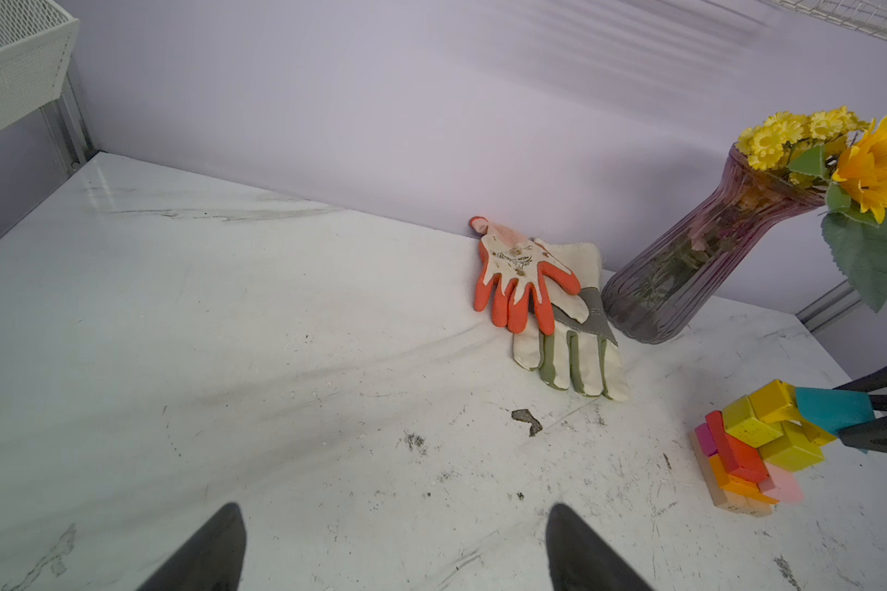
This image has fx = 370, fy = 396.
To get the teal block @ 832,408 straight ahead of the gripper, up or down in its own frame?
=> Down.
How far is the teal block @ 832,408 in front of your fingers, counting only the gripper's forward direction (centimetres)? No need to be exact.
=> 17 centimeters.
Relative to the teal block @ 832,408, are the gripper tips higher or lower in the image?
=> Lower.
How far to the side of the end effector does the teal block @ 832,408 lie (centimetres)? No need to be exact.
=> Right 36 centimeters.
